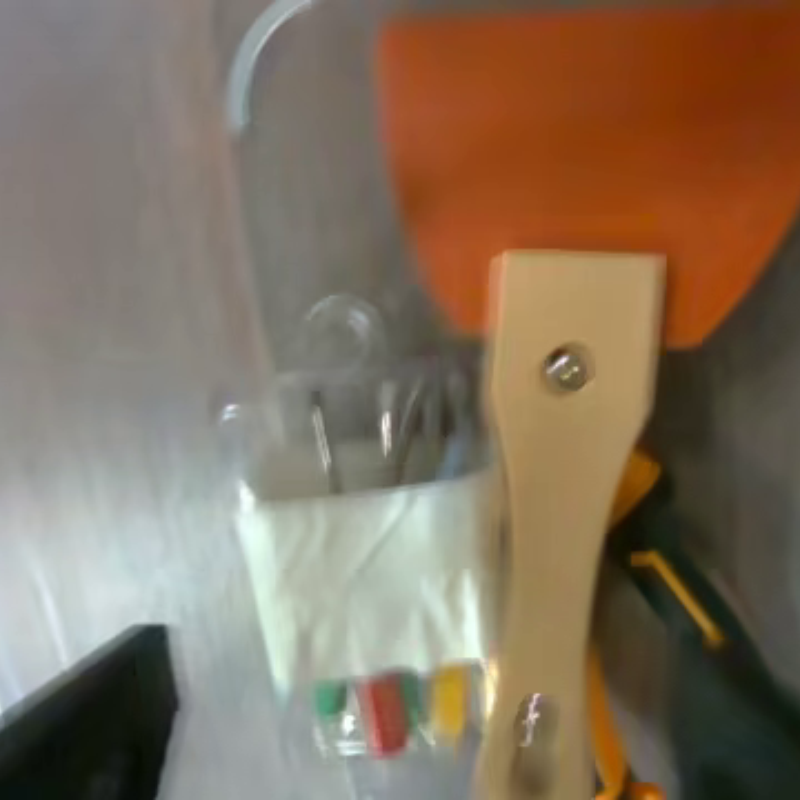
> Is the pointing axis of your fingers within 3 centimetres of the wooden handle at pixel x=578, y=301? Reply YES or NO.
NO
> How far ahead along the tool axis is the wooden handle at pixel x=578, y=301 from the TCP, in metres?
0.050
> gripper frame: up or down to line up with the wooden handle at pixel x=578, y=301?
up
